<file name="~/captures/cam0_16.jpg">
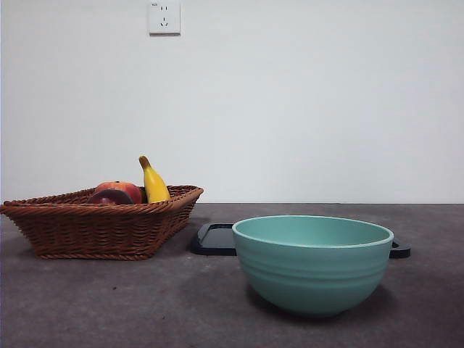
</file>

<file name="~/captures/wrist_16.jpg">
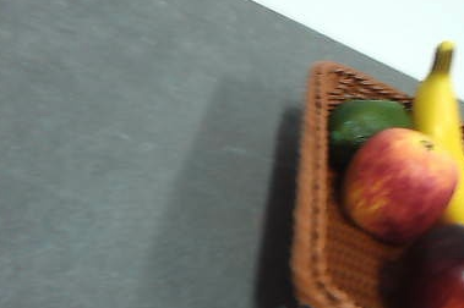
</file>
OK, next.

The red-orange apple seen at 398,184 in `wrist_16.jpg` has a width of 6.7 cm.
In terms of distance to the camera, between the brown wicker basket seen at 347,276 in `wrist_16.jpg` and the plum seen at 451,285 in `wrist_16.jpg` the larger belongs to the brown wicker basket.
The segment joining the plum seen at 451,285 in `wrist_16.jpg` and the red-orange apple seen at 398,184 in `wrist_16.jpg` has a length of 7.8 cm.
